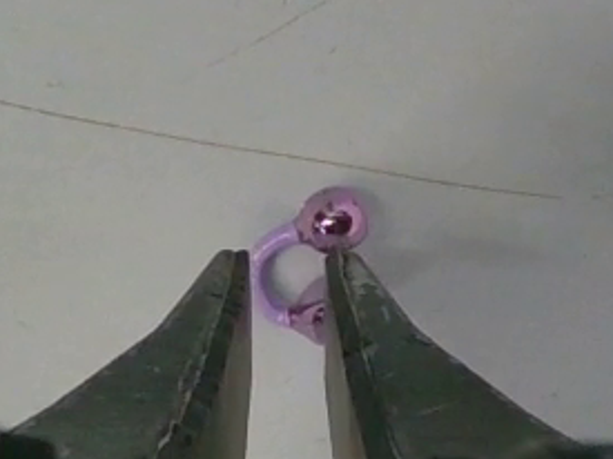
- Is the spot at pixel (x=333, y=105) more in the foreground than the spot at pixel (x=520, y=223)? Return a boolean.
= true
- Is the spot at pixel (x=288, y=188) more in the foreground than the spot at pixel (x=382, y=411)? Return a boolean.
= false
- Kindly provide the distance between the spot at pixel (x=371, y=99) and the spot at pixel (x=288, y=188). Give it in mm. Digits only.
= 23
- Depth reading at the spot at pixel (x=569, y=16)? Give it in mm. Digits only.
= 191
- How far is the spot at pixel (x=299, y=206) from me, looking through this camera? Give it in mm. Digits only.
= 184
